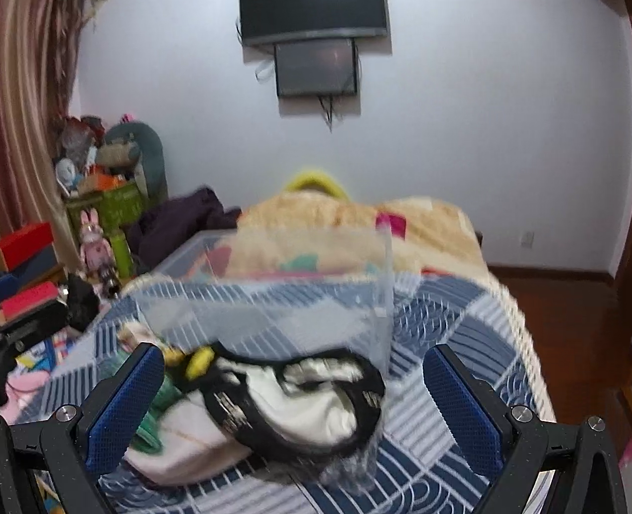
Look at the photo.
The distance between the lens and the white cloth at pixel (x=185, y=446) is sixteen centimetres.
In the comparison between the surface at (x=363, y=187) and the black-and-white undergarment at pixel (x=301, y=396), the closer to the camera is the black-and-white undergarment at pixel (x=301, y=396).
The camera's distance to the surface at (x=147, y=50) comes out to one hundred thirty-seven centimetres.
The distance of the white cloth at pixel (x=185, y=446) from the black-and-white undergarment at pixel (x=301, y=396) is about nine centimetres.
